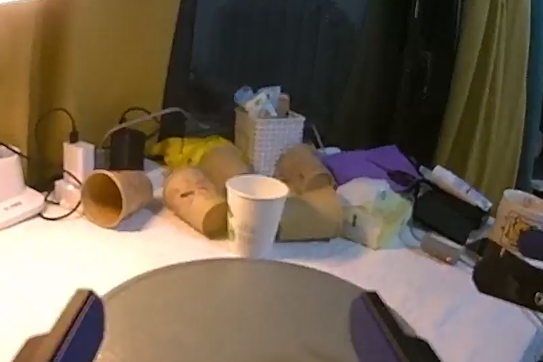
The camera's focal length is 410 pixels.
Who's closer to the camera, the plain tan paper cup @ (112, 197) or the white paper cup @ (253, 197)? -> white paper cup
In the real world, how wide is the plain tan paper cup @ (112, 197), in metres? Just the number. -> 0.093
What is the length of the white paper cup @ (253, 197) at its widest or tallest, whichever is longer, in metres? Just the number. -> 0.099
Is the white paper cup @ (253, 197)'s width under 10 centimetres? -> Yes.
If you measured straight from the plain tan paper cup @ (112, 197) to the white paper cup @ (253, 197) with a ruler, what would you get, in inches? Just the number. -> 7.9
